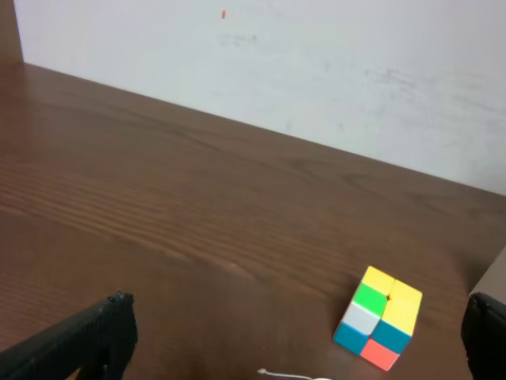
Q: How far is the cube located at (x=374, y=330) laterally from where the fingertips are?
Options: right by 0.062m | left by 0.062m
A: right by 0.062m
Q: In the tool frame, what's the up-or-down component of the offset to the cube located at (x=374, y=330) from the tool axis?
Options: up by 0.138m | down by 0.138m
A: down by 0.138m
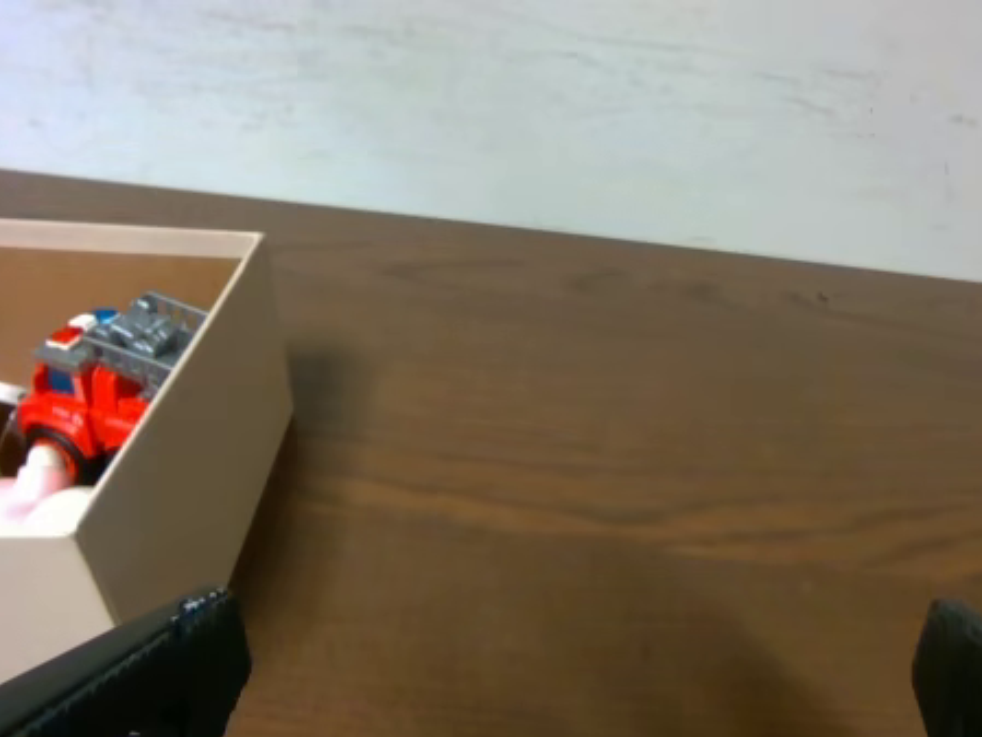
Q: How far is the red fire truck toy laterally from where the fingertips are?
Options: left by 0.185m | right by 0.185m
A: left by 0.185m
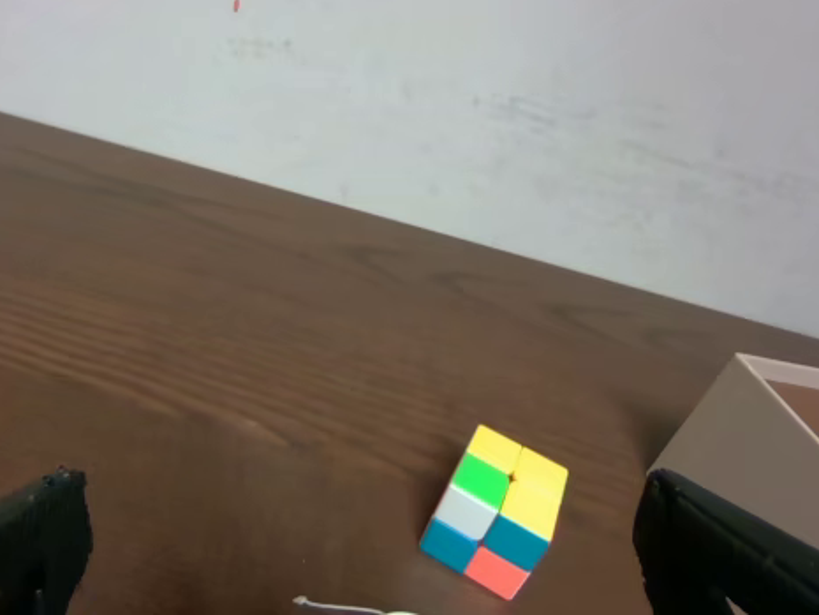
Q: How far is the cube located at (x=488, y=533) laterally from where the fingertips are?
Options: right by 0.062m | left by 0.062m
A: right by 0.062m
